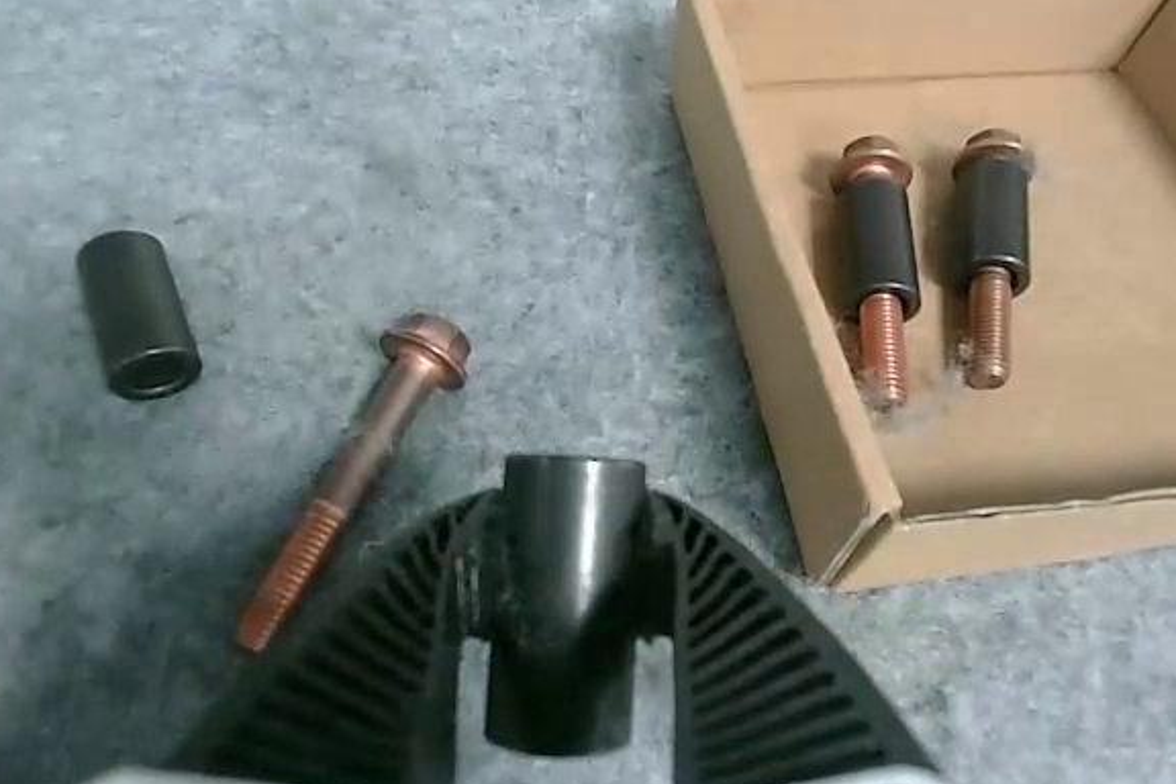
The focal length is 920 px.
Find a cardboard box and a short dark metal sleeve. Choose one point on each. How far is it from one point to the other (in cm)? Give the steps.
Cardboard box: at (1111, 58), depth ≈ 28.5 cm
Short dark metal sleeve: at (150, 358), depth ≈ 18.5 cm
Offset across the image ≈ 26.1 cm
Depth offset = 28.5 − 18.5 = 10.0 cm
Total distance = √(offset across the image² + depth offset²) = √(26.1² + 10.0²) = 28.0 cm
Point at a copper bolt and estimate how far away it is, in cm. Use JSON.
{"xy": [425, 348], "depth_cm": 19.3}
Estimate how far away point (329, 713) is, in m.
0.084
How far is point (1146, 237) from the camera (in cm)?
25.0
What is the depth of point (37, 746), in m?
0.155
